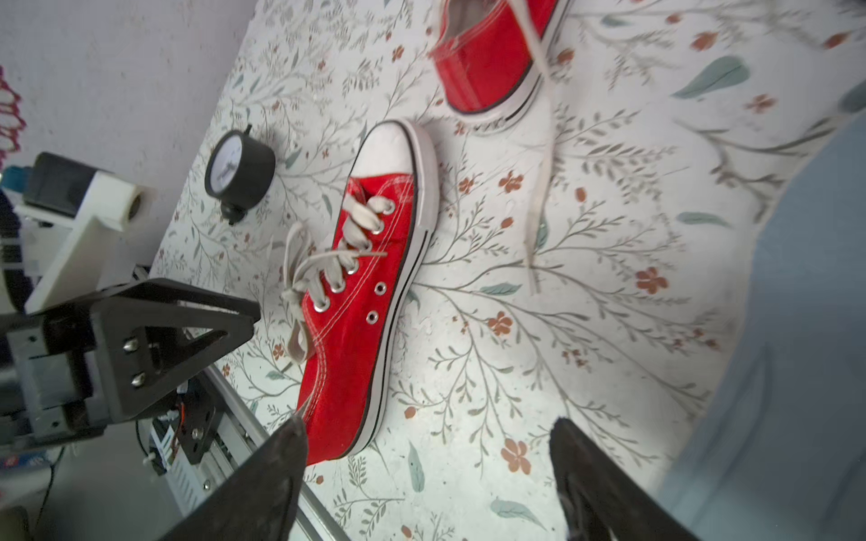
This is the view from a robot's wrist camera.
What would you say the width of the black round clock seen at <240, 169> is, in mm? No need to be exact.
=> 89 mm
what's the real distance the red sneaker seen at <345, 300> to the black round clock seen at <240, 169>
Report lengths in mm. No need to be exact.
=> 259 mm
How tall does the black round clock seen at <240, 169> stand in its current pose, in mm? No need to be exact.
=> 41 mm
